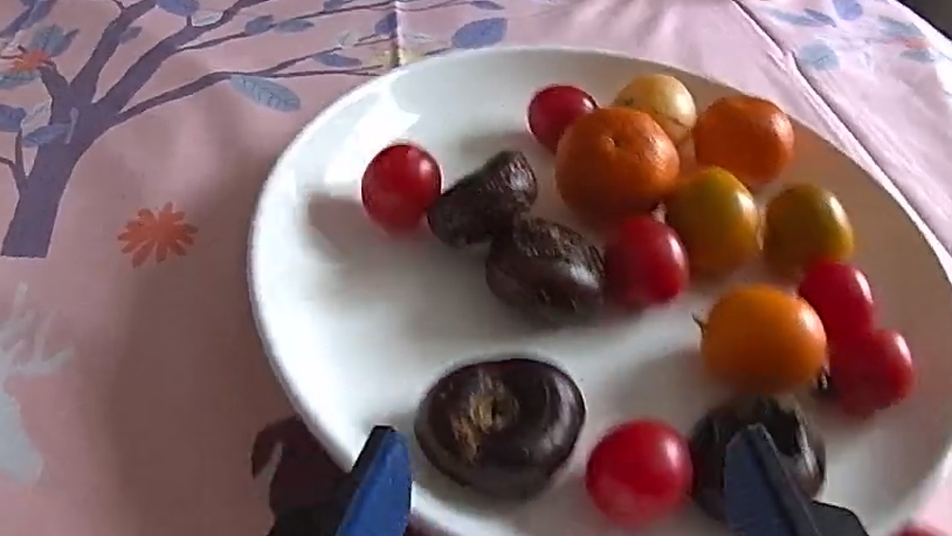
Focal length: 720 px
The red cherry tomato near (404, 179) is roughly 2.6 cm across.
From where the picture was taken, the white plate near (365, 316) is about 22.8 cm away.
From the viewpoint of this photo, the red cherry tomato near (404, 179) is 24.6 cm away.
